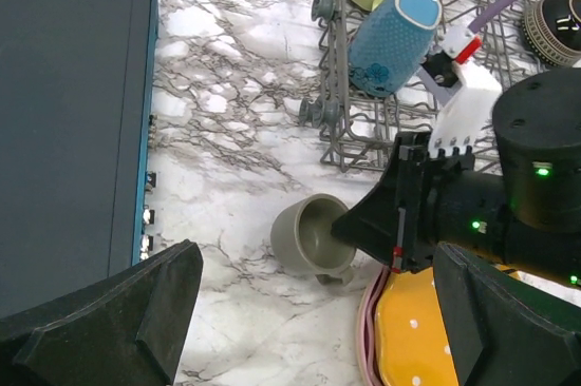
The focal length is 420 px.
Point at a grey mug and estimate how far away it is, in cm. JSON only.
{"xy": [310, 235], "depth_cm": 37.9}
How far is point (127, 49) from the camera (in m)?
0.364
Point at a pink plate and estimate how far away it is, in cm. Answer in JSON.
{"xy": [366, 346], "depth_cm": 35.5}
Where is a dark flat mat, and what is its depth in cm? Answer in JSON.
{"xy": [57, 101], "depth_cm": 33.2}
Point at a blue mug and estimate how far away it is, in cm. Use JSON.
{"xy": [390, 38], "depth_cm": 41.0}
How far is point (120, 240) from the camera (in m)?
0.318
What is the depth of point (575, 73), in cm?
19.0
